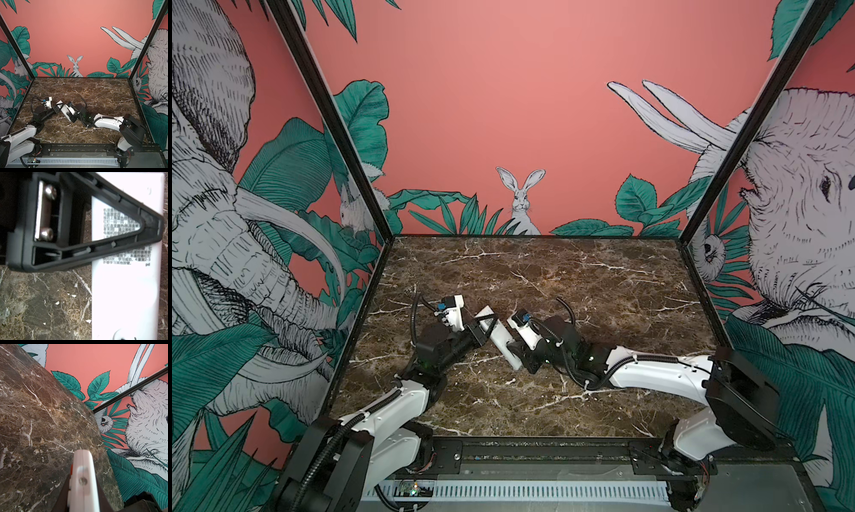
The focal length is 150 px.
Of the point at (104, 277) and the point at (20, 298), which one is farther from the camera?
I'd go with the point at (20, 298).
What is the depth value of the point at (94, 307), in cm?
Looks like 9.5 centimetres.
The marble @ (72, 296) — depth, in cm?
It's about 28.1 centimetres away.
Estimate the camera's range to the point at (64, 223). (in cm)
That's 9.5 centimetres.
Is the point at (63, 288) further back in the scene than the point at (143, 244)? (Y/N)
Y
